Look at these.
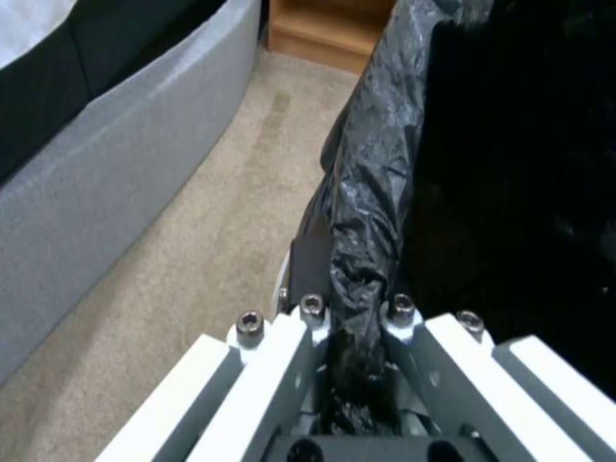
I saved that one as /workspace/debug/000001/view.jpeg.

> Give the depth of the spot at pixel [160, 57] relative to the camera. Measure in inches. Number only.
20.4
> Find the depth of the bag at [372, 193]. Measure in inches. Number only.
4.3
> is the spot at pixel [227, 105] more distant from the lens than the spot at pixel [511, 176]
yes
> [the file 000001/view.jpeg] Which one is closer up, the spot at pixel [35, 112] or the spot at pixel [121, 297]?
spot at pixel [35, 112]
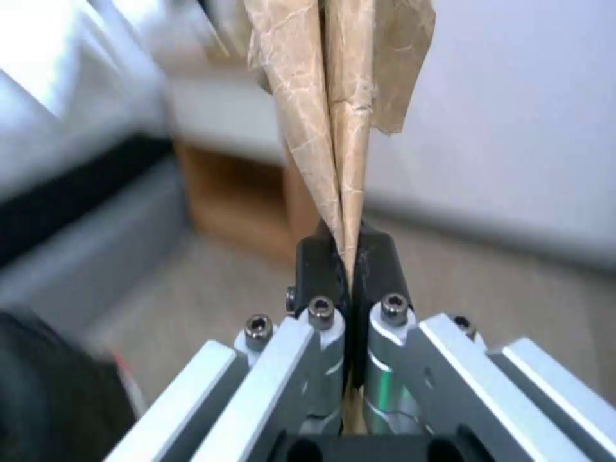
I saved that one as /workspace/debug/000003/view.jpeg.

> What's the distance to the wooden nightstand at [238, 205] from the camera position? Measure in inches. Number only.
41.7
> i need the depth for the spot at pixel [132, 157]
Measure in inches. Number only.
32.9
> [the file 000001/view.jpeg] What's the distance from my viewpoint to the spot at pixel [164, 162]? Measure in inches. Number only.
21.6
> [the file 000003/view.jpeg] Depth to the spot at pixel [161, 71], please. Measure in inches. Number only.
32.4
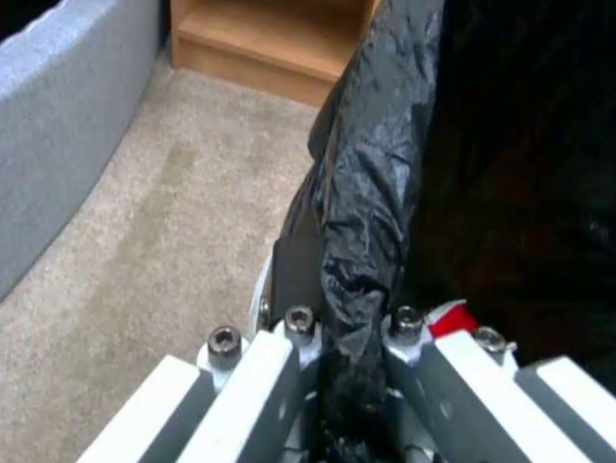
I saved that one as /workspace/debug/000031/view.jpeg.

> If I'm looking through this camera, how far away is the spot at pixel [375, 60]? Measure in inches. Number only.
5.2
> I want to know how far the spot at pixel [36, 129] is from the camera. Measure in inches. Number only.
16.0
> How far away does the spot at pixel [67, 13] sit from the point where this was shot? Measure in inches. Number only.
17.8
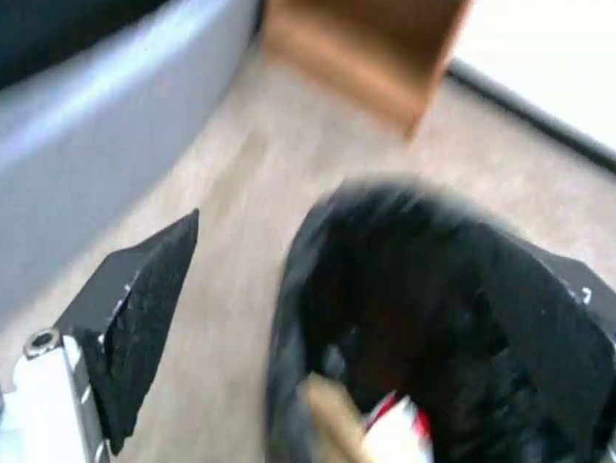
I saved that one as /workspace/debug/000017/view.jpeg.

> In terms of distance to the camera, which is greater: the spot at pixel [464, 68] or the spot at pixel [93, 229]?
spot at pixel [464, 68]
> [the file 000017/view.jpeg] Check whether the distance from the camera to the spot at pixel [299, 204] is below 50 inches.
yes
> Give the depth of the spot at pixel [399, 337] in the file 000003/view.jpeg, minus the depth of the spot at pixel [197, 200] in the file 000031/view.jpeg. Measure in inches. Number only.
-19.3
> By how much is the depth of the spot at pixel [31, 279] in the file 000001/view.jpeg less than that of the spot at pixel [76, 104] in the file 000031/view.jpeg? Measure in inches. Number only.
3.6
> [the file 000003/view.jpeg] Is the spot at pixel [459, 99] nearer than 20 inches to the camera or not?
no
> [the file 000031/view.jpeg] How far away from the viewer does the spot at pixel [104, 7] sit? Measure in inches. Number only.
19.6
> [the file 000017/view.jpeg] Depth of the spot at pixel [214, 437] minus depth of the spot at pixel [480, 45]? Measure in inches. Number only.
-21.2
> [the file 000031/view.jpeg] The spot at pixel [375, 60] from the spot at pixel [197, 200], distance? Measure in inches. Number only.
19.1
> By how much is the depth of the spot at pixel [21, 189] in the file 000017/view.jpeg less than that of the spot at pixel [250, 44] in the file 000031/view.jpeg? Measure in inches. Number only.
14.6
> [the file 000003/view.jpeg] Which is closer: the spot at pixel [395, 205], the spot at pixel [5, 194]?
spot at pixel [5, 194]
